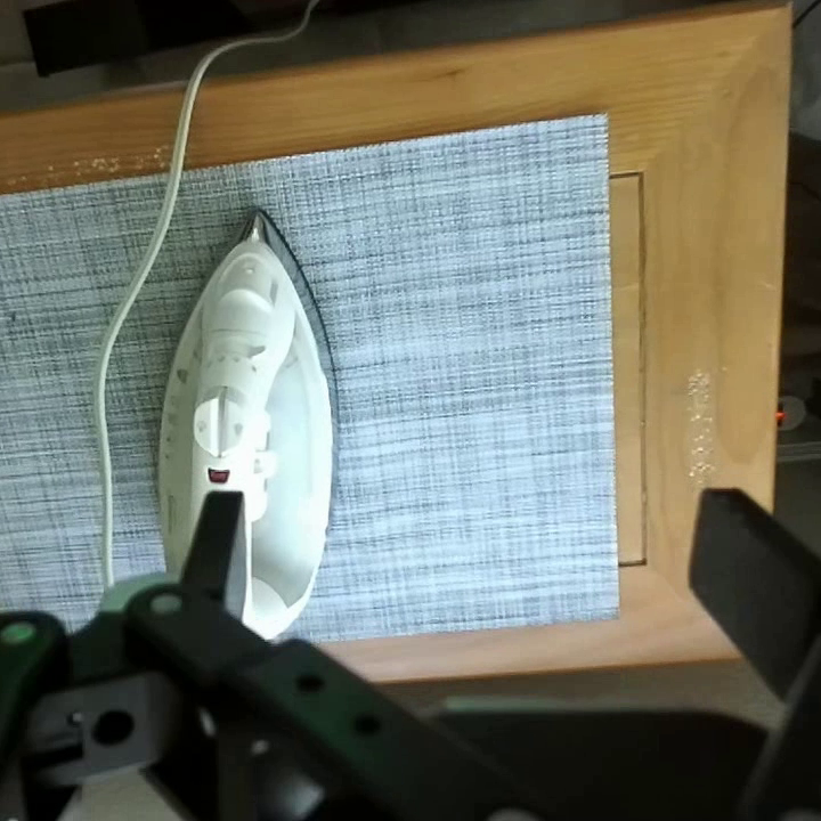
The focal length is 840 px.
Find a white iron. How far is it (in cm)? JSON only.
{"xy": [237, 378], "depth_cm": 43.1}
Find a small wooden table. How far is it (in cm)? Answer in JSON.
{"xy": [720, 286], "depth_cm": 50.9}
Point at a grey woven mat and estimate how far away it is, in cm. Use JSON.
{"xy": [470, 341], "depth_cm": 52.9}
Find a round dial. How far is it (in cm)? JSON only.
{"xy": [218, 421], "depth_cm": 42.1}
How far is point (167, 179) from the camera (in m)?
0.51
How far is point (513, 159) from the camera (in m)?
0.49
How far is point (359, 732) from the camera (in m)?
0.08
